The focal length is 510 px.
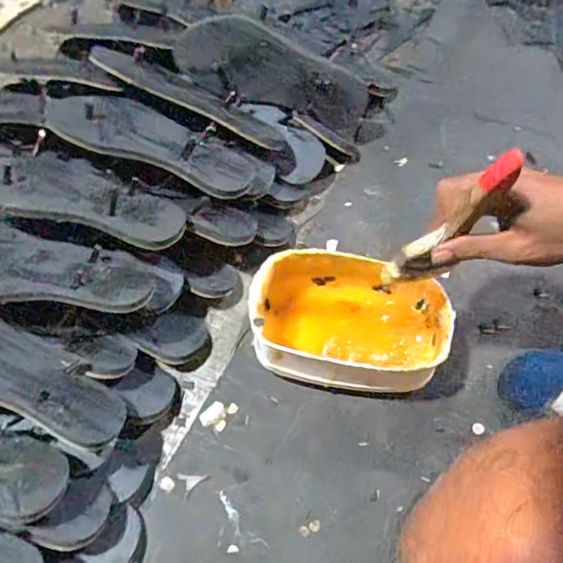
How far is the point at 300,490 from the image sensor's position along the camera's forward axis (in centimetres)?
53.0

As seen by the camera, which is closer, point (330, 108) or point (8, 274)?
point (8, 274)

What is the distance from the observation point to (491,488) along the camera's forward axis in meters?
0.142

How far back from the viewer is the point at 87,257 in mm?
534

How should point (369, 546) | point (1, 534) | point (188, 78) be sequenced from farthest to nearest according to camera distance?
point (188, 78) → point (369, 546) → point (1, 534)

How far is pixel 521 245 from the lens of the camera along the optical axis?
0.393 metres

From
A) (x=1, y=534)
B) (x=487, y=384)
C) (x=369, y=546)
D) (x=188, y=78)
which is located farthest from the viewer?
(x=188, y=78)

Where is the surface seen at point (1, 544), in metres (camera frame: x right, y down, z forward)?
(-0.229, 0.215, 0.419)

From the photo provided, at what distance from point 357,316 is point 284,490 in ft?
0.668

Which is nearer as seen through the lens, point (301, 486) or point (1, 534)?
point (1, 534)

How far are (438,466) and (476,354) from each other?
13.2cm

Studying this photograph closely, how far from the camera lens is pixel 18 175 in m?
0.539

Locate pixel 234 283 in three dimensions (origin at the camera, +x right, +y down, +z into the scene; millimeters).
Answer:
(-56, 2, 605)

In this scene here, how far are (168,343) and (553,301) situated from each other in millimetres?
440

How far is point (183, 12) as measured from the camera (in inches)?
26.42

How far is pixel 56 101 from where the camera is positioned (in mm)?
598

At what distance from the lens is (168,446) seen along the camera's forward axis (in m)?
0.563

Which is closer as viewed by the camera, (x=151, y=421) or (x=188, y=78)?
(x=151, y=421)

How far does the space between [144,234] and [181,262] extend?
66 mm

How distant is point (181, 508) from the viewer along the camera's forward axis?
0.521 metres

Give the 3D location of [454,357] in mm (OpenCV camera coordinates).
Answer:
(194, 85, 574)

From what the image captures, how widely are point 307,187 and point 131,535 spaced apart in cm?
44.6

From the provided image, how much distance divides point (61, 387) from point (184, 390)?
0.140 m
